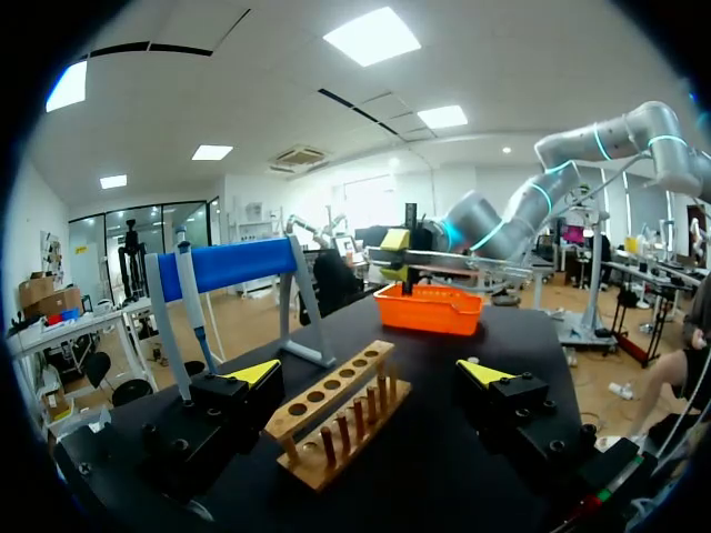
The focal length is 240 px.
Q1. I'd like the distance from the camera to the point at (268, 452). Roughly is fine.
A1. 0.2 meters

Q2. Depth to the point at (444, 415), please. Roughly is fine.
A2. 0.3 meters

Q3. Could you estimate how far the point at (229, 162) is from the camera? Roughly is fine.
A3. 3.4 meters

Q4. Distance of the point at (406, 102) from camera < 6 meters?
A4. yes

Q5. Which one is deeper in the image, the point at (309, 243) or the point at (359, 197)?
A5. the point at (359, 197)

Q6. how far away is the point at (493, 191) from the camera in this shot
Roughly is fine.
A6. 4.3 meters

